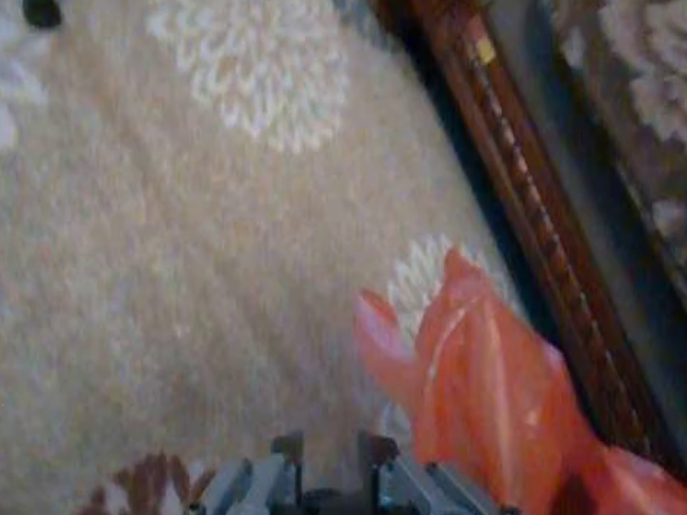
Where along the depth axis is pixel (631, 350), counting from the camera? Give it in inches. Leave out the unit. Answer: 29.6
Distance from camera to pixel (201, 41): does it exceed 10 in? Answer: Yes
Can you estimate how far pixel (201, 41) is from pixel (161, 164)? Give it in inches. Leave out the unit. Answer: 6.1
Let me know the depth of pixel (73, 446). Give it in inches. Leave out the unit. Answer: 13.8
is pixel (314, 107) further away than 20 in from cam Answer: Yes
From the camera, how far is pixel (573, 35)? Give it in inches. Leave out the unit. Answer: 24.3
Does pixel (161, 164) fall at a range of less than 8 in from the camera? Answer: No
